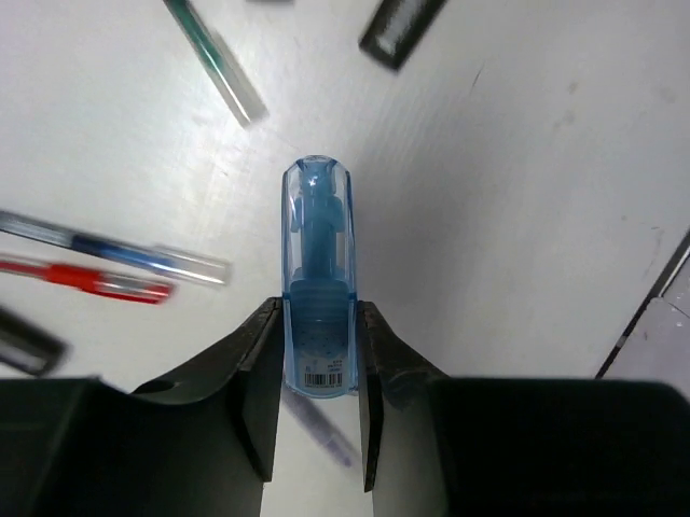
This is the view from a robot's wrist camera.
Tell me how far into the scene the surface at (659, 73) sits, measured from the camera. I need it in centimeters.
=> 22.6 centimeters
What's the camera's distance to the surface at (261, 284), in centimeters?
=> 24.4 centimeters
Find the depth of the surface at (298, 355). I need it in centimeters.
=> 14.1 centimeters
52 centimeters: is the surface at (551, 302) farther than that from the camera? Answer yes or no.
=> no
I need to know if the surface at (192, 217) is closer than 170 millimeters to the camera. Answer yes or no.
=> no
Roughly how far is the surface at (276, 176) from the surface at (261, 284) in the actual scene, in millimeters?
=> 62 millimeters
